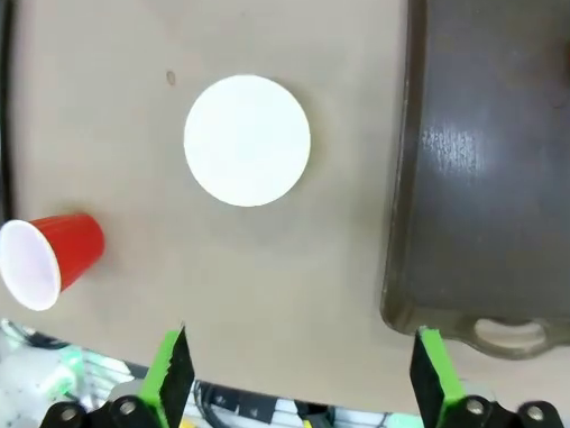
How far off is the spot at pixel [549, 72] from whoever took this picture in mm? Answer in a sentence. Answer: Its depth is about 310 mm.
How far off is the spot at pixel [28, 336] from whoever took this picture in mm? Answer in a sentence. Answer: Its depth is about 693 mm.
How far off is the spot at pixel [401, 289] from whoever took this picture in mm? Answer in a sentence. Answer: Its depth is about 390 mm.
How far off is the spot at pixel [229, 212] from whoever took this picture in mm? Answer in a sentence. Answer: Its depth is about 417 mm.
